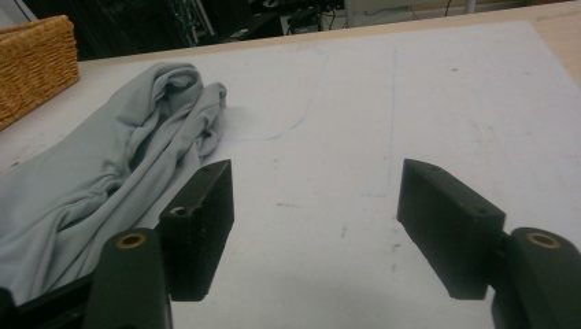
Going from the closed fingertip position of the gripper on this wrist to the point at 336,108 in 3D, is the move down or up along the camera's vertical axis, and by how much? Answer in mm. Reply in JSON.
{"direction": "up", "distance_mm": 53}

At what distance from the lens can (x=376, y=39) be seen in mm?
344

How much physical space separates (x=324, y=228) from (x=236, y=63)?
28.2 centimetres

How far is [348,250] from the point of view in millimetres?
154

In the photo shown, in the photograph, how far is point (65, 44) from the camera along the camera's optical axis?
1.445ft

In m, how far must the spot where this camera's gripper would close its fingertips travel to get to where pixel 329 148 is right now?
0.109

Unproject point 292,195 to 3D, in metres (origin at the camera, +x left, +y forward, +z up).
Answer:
(-0.002, 0.191, -0.020)

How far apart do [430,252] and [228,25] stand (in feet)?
8.329

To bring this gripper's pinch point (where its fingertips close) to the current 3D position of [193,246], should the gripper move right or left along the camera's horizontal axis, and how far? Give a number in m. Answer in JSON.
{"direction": "left", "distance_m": 0.032}

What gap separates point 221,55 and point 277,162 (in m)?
0.264

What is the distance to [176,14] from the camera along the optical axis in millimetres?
1997

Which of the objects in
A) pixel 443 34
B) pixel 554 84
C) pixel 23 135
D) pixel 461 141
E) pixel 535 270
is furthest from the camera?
pixel 23 135

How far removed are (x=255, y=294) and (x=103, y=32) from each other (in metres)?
1.436

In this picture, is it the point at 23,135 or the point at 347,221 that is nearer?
the point at 347,221

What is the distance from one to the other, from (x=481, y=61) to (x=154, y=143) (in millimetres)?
284

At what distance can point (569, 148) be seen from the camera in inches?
6.76

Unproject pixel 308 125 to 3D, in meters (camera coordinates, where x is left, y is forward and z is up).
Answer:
(-0.015, 0.245, 0.031)

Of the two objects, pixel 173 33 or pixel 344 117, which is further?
pixel 173 33

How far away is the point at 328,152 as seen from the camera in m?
0.215

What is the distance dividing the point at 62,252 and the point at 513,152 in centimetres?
26.8

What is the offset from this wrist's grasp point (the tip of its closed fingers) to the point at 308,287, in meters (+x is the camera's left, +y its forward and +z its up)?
(0.000, 0.032, -0.054)

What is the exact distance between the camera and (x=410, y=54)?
0.981 feet

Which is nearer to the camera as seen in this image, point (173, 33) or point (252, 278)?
point (252, 278)

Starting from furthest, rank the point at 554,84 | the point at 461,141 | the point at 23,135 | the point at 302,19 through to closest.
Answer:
the point at 302,19
the point at 23,135
the point at 554,84
the point at 461,141

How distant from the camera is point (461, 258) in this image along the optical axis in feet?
0.229

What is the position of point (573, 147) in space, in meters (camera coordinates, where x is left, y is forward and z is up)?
(-0.164, 0.172, 0.009)

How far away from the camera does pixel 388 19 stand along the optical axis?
1743mm
